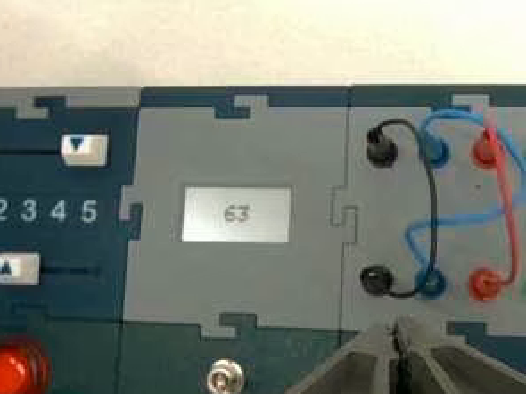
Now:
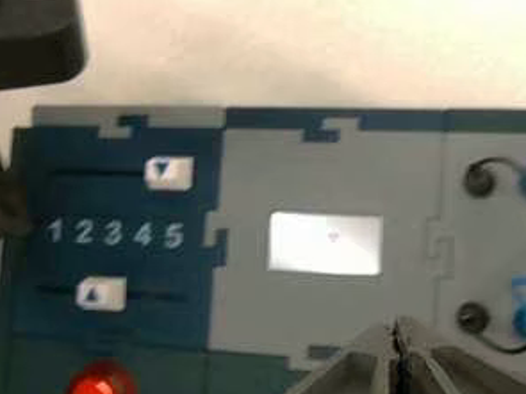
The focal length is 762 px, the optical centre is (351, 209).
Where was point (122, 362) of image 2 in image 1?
[35, 336]
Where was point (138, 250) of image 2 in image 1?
[53, 226]
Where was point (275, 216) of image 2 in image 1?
[189, 190]
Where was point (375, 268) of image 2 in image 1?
[284, 236]
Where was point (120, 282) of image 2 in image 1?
[33, 257]
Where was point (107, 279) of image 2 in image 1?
[21, 253]
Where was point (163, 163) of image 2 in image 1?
[78, 139]
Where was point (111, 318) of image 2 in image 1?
[25, 292]
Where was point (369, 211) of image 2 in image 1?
[279, 182]
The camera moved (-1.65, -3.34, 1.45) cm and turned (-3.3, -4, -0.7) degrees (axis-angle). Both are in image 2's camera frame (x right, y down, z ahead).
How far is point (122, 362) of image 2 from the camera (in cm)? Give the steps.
In image 1: (35, 336)
Lens distortion: small
Corrected for the turn = (35, 336) rotated by (3.3, 4, 0.7) degrees = (97, 285)
Disparity in y = 285 − 362 = -77 px
Pixels from centre = 285 − 209 = 76 px
Depth = (focal length × move down − pixels from centre × move ahead) / disparity = (762 × (-3.34) − 76 × 1.45) / (-77) = (-2545.08 − 110.2) / (-77) = -2655.28 / (-77) = 34.5 cm
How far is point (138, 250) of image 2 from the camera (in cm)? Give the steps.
In image 1: (53, 226)
Lens distortion: small
Corrected for the turn = (53, 226) rotated by (3.3, 4, 0.7) degrees = (113, 179)
Disparity in y = 179 − 250 = -71 px
Pixels from centre = 179 − 209 = -30 px
Depth = (focal length × move down − pixels from centre × move ahead) / disparity = (762 × (-3.34) − (-30) × 1.45) / (-71) = (-2545.08 − (-43.5)) / (-71) = -2501.58 / (-71) = 35.2 cm
